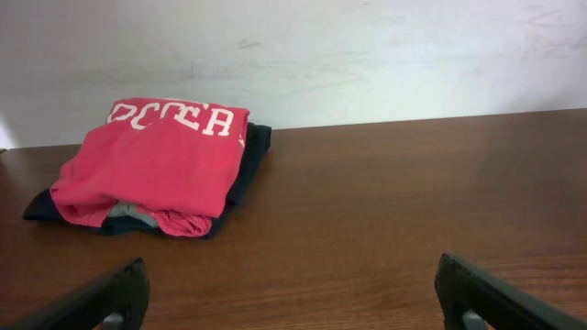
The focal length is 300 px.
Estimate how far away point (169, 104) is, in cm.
41.0
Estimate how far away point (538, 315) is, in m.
0.06
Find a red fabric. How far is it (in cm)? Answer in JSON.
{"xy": [156, 161], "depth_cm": 34.3}
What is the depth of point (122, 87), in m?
0.56
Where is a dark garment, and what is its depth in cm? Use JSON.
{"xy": [41, 211], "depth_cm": 38.7}
